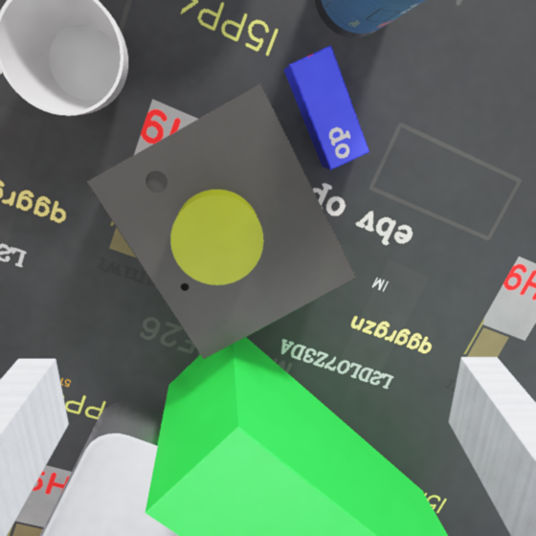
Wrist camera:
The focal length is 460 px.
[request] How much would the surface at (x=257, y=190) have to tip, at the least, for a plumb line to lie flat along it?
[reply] 90°.
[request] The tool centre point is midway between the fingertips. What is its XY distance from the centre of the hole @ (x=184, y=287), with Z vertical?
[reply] 35 millimetres.
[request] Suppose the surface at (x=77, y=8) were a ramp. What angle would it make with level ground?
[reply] 77°.
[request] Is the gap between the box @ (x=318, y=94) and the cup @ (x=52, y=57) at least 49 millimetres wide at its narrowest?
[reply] Yep.
